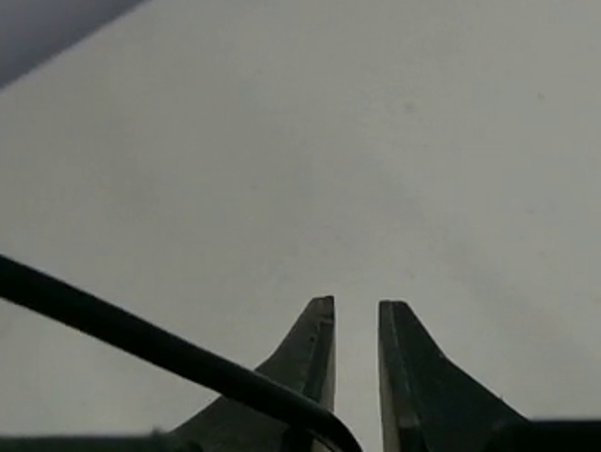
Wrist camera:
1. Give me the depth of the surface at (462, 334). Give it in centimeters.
43.2cm
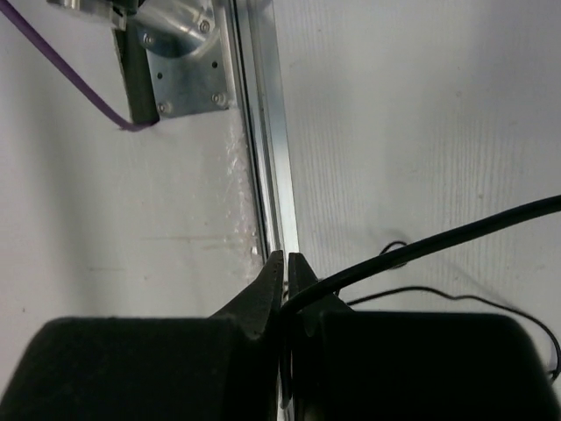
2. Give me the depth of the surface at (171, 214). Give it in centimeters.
37.2cm
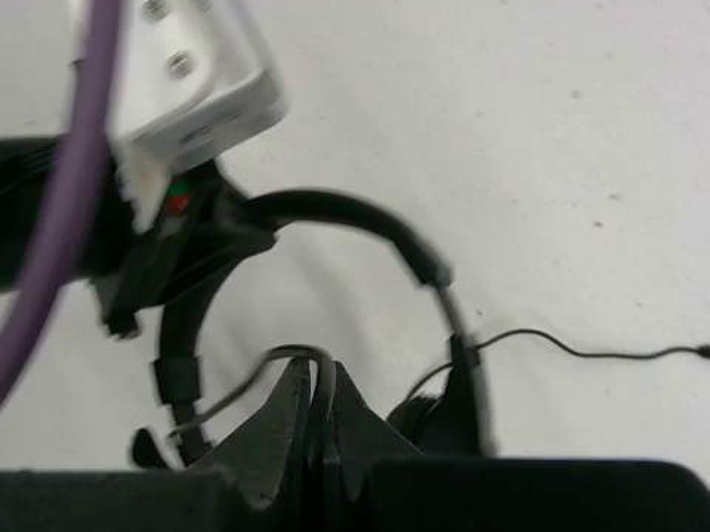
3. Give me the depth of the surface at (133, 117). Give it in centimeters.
14.4cm
